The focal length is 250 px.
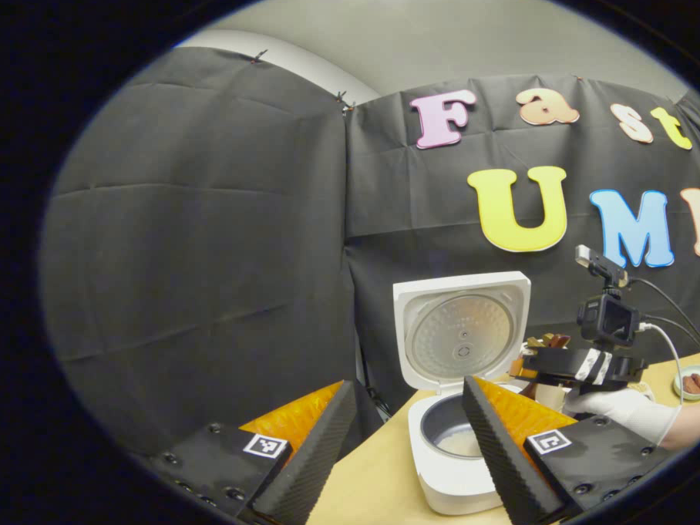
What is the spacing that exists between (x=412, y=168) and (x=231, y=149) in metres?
0.687

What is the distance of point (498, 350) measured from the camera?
1.319 feet

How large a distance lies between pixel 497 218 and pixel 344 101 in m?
1.101

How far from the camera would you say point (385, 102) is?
993mm

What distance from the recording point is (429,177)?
2.812 ft

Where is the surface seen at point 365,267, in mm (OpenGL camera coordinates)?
(63, -21, -991)

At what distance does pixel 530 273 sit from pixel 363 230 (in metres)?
0.659

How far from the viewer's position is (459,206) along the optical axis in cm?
78.8

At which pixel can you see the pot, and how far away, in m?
[451,439], 0.344 m

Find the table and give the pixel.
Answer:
(374, 484)

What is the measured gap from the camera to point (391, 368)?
1010 mm

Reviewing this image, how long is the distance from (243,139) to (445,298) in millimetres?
827

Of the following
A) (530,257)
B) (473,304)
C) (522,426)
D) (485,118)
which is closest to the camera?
(522,426)

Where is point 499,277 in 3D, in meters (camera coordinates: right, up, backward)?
(0.258, -0.030, -0.369)

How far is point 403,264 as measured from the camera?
907 millimetres

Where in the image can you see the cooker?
(455,472)

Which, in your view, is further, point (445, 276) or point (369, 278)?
point (369, 278)

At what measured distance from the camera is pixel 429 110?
0.864 metres

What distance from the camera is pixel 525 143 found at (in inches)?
25.02

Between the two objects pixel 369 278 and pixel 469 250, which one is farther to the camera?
pixel 369 278
